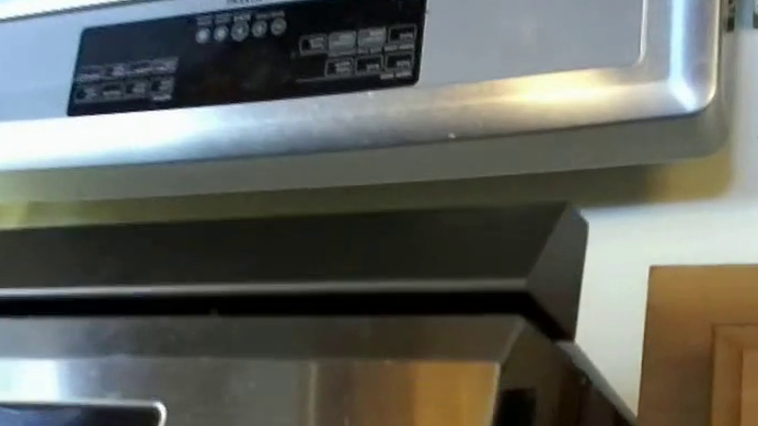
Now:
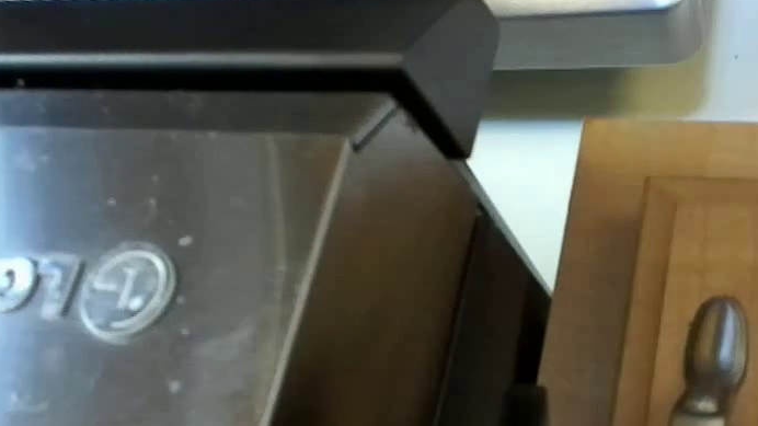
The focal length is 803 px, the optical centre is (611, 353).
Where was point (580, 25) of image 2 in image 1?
[616, 132]
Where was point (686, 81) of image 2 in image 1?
[714, 165]
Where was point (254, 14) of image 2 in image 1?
[393, 237]
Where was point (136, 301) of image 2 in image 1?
out of view
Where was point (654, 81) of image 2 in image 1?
[683, 166]
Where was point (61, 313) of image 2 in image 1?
out of view
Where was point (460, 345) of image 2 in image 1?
out of view
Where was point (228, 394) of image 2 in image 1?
out of view
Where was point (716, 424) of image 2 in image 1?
out of view
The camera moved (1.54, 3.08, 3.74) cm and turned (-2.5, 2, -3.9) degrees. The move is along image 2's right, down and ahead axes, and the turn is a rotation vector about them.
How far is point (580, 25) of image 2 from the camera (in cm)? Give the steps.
Match in image 1: (616, 132)
Lens distortion: small
Corrected for the turn = (616, 132) rotated by (2.5, -2, 3.9) degrees = (604, 94)
Disparity in y = 94 − 25 = 69 px
Pixels from centre = 94 − 353 = -259 px
Depth = (focal length × move down − pixels from centre × move ahead) ÷ disparity = (803 × 3.08 − (-259) × 3.74) ÷ 69 = (2473.24 − (-968.66)) ÷ 69 = 3441.9 ÷ 69 = 49.9 cm
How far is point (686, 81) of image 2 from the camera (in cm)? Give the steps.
Match in image 1: (714, 165)
Lens distortion: small
Corrected for the turn = (714, 165) rotated by (2.5, -2, 3.9) degrees = (700, 135)
Disparity in y = 135 − 81 = 54 px
Pixels from centre = 135 − 353 = -218 px
Depth = (focal length × move down − pixels from centre × move ahead) ÷ disparity = (803 × 3.08 − (-218) × 3.74) ÷ 54 = (2473.24 − (-815.32)) ÷ 54 = 3288.56 ÷ 54 = 60.9 cm
